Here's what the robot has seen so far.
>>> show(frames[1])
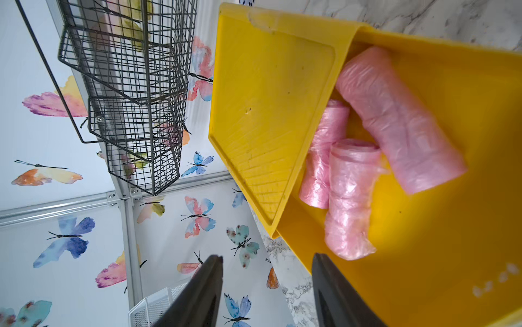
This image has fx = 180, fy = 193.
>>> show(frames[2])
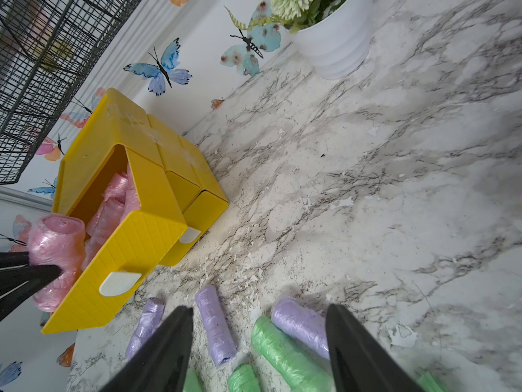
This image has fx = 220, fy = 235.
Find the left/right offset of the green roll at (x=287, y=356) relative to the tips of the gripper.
4.0 centimetres to the right
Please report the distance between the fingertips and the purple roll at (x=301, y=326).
20.1 centimetres
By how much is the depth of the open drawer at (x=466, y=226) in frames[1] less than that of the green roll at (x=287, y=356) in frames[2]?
13.2 centimetres
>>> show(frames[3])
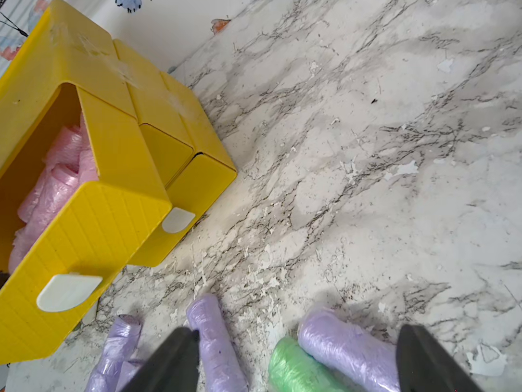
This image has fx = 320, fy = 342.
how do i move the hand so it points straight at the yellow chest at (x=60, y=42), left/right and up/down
22.4 centimetres to the left, 4.6 centimetres up
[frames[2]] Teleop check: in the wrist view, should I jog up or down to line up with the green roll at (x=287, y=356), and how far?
19.0 centimetres down
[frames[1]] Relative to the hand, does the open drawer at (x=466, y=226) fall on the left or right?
Right
